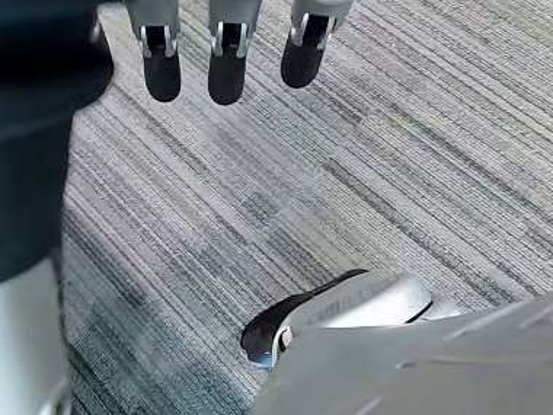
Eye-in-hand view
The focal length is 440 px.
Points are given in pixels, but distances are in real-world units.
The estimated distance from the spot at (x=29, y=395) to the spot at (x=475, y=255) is 0.567 metres.
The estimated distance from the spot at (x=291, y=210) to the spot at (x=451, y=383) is 0.441 metres.
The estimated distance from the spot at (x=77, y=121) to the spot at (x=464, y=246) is 0.559 metres.
